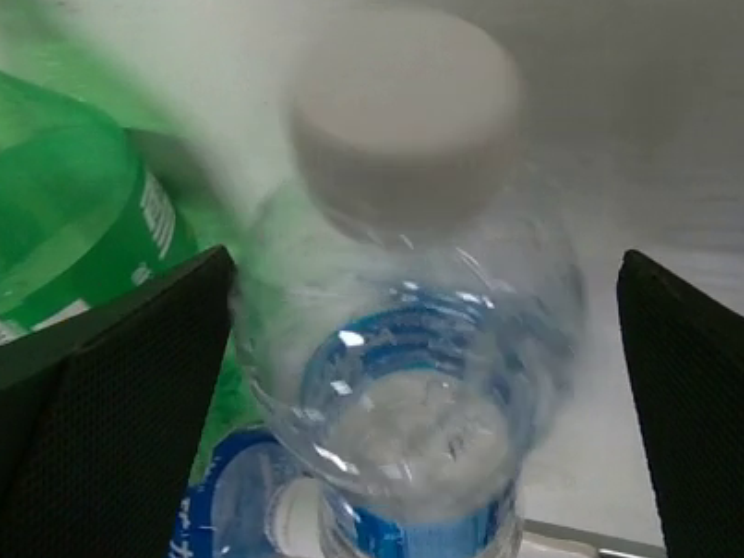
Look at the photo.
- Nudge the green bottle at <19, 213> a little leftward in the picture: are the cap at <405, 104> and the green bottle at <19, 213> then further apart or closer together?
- further apart
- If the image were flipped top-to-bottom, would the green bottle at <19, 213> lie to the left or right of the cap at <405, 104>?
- left
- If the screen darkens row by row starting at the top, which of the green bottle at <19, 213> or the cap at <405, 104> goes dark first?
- the cap
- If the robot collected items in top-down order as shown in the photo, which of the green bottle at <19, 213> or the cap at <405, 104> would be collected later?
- the green bottle
